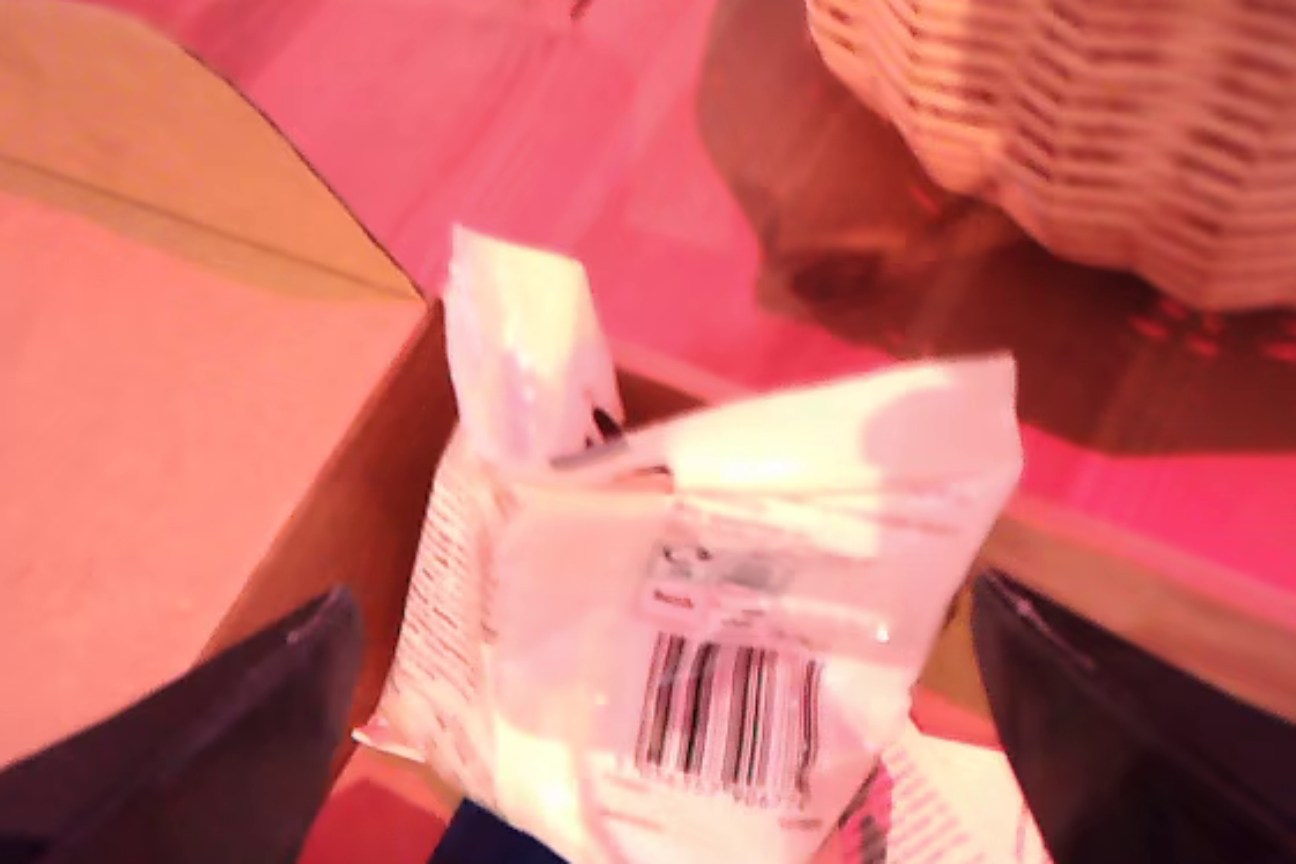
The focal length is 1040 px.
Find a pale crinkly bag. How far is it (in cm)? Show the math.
Position in the image: (664, 671)
Opposite edges: (421, 544), (922, 661)
Span in the image = √((922 - 421)² + (661 - 544)²) = 514 px
True span ≈ 8.7 cm
Distance = focal length × true span / span in the image = 1040 × 8.7 / 514 = 17.6 cm
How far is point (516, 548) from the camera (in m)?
0.157
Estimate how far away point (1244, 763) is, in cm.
8.5
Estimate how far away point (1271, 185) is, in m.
0.175
